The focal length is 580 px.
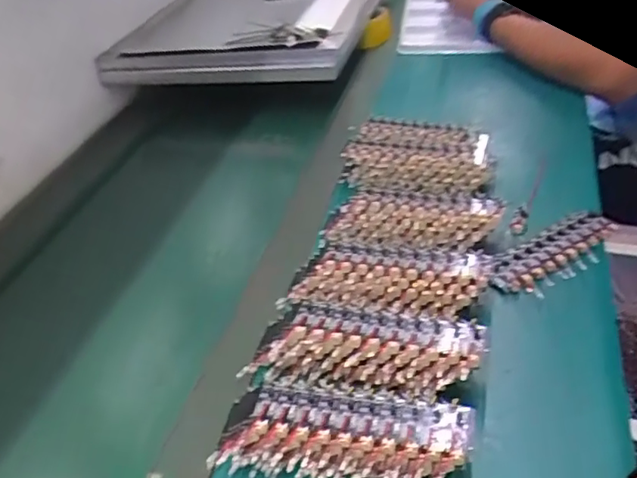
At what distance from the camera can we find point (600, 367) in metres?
0.483

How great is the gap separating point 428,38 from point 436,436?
0.729m

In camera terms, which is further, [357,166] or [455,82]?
[455,82]

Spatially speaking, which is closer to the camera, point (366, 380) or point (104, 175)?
point (366, 380)

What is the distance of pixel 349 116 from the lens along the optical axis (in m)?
0.776

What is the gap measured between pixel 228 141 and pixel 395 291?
1.544 ft

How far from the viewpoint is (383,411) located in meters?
0.432

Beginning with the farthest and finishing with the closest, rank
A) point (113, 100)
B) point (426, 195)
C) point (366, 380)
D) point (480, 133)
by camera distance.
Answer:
point (113, 100), point (480, 133), point (426, 195), point (366, 380)

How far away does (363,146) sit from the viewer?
0.694 meters

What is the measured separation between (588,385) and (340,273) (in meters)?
0.231

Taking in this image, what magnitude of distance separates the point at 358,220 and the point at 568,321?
227 mm

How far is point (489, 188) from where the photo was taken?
671 millimetres

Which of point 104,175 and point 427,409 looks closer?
point 427,409

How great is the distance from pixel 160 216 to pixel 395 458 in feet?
2.172

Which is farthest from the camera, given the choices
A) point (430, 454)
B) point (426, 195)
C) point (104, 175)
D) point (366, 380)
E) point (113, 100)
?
point (113, 100)

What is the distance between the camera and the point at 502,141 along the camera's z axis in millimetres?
748

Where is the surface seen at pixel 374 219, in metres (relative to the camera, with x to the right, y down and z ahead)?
(0.059, -0.020, 0.616)

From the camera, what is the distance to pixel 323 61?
2.696 feet

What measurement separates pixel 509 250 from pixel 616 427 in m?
0.203

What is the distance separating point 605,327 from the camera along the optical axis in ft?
1.669

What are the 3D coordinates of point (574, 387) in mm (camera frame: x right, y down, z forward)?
(207, 120, 472)

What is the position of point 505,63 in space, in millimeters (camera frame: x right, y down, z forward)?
(279, -261, 868)

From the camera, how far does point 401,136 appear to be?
2.488 ft
